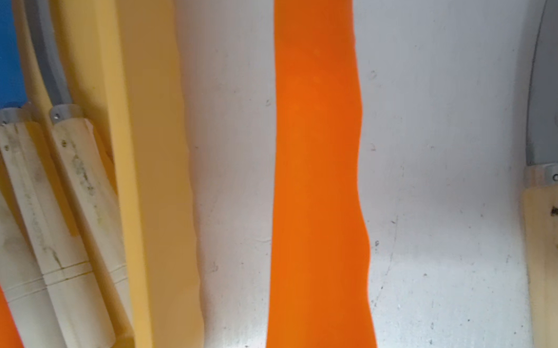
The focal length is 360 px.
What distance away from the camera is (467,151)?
161 millimetres

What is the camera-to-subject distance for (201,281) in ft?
0.617

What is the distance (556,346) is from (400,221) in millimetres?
80

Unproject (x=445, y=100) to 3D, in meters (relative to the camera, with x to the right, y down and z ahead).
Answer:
(0.074, -0.029, 0.163)

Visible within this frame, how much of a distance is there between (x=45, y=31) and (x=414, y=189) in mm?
200

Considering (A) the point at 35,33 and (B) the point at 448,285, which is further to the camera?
(A) the point at 35,33

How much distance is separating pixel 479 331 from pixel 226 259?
128 millimetres

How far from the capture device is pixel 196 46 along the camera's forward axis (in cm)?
18.9

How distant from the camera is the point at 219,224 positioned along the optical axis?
18.6 cm

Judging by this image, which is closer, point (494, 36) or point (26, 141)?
point (494, 36)

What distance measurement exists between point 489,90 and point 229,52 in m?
0.120

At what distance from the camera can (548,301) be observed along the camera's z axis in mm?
140

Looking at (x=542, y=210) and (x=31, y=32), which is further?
(x=31, y=32)

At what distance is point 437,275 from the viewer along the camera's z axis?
16.3cm

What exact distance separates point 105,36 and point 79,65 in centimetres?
8.3

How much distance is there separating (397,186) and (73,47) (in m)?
0.177

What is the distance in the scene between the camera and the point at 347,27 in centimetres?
8.0

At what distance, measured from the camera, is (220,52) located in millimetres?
186

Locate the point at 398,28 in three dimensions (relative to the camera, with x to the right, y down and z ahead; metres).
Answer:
(0.053, -0.058, 0.166)

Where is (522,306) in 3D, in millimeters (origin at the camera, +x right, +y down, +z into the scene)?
(112, 57, 153)

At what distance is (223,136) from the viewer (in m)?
0.185
